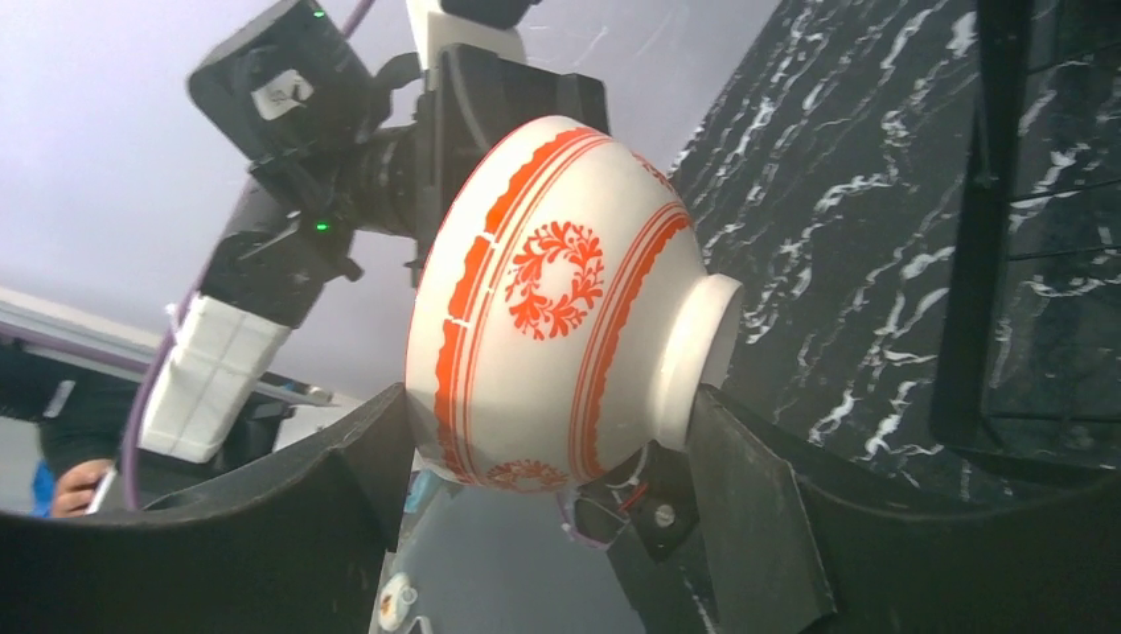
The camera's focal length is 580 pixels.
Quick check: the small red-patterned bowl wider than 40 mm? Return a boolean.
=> True
